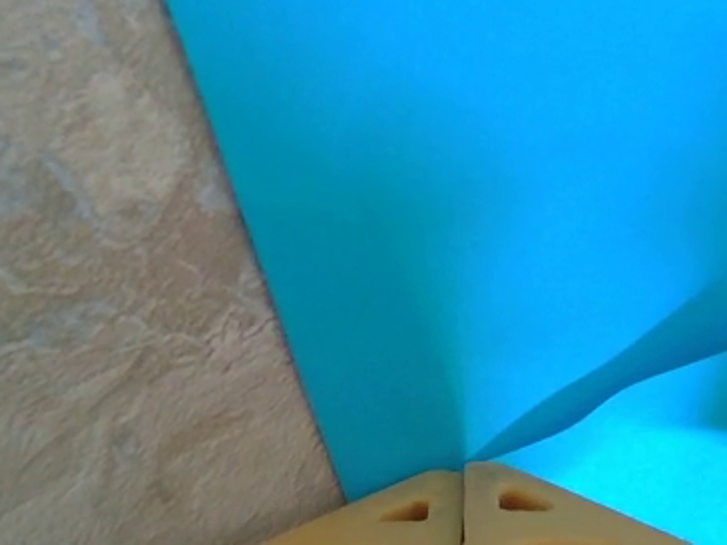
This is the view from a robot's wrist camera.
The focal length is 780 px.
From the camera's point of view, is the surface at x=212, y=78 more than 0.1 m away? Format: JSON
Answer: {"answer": false}
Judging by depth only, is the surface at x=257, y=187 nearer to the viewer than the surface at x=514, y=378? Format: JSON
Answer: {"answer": true}
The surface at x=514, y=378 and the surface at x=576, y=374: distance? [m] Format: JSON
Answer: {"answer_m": 0.010}
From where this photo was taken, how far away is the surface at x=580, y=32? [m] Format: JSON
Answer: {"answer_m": 0.078}
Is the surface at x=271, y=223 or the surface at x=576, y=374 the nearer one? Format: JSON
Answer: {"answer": "surface at x=271, y=223"}
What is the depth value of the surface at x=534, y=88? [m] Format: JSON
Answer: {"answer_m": 0.078}
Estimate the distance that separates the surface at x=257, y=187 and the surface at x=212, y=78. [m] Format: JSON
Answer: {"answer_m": 0.010}
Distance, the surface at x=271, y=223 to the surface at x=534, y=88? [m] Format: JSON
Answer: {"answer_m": 0.030}
